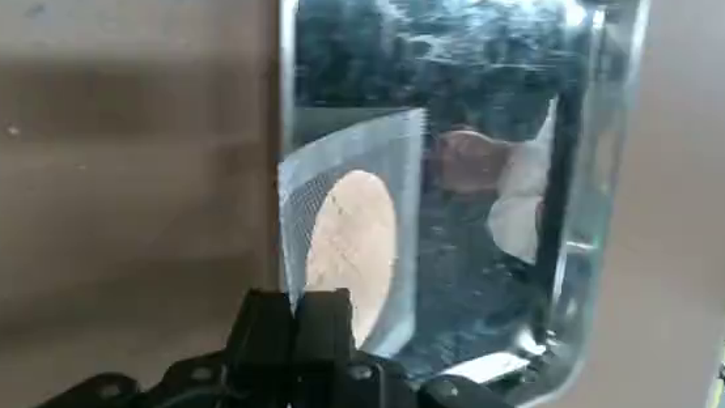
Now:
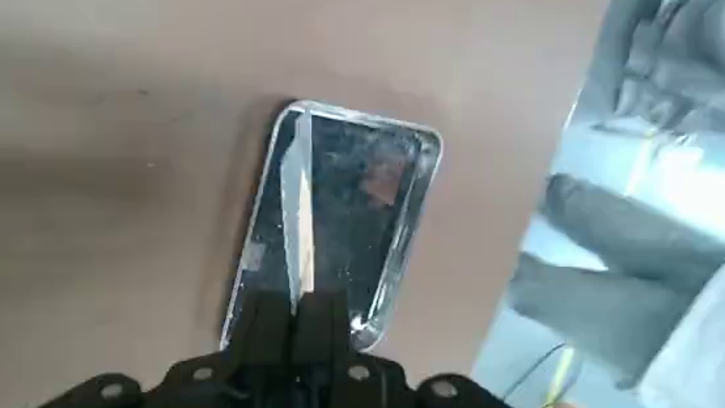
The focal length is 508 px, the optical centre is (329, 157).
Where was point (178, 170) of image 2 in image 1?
[89, 130]
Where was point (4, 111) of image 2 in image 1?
out of view
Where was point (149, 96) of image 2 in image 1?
out of view
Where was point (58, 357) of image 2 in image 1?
out of view
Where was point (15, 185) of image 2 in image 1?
out of view
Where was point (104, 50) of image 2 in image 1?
out of view
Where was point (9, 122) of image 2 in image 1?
out of view
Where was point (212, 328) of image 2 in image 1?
out of view
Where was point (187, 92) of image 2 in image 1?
out of view
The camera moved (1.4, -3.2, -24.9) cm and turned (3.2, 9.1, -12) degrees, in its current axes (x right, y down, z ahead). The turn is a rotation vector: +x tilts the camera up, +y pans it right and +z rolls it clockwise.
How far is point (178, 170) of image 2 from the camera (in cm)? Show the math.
In image 1: (89, 130)
Lens distortion: small
Without the rotation = (89, 130) rotated by (-3.2, -9.1, 12) degrees = (-7, 94)
Parallax in x = -7 − 178 = -185 px
Pixels from centre = -7 − 329 = -336 px
Depth = (focal length × move right − pixels from centre × move ahead) / parallax = (508 × 1.4 − (-336) × (-24.9)) / (-185) = (711.2 − 8366.4) / (-185) = -7655.2 / (-185) = 41.4 cm
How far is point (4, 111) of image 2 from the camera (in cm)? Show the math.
In image 1: out of view, so can't triangulate
Depth by eye ≈ 33.7 cm
